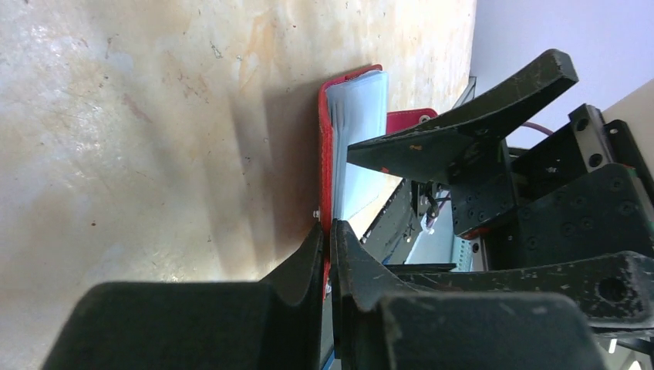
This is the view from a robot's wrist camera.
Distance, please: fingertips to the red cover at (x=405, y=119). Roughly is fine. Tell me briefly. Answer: Distance is 16 centimeters.
